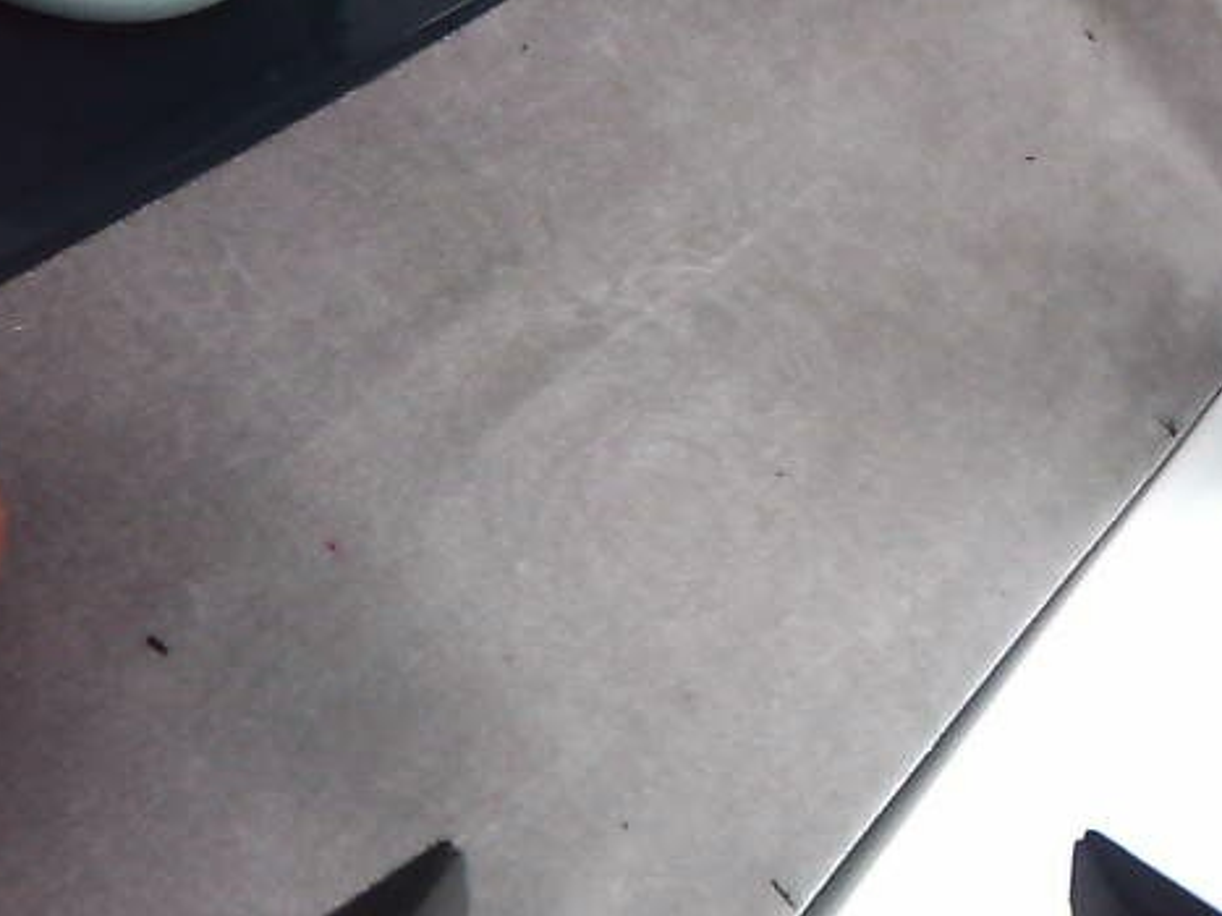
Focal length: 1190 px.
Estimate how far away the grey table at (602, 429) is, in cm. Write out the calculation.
True span ≈ 23.8 cm
Edges: (251, 149), (955, 710)
Span in pixels = √((955 - 251)² + (710 - 149)²) = 900 px
Distance from the camera = focal length · true span / span in pixels = 1190 · 23.8 / 900 = 31.5 cm
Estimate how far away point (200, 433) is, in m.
0.275
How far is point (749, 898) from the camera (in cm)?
29.9
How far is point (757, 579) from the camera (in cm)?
32.6
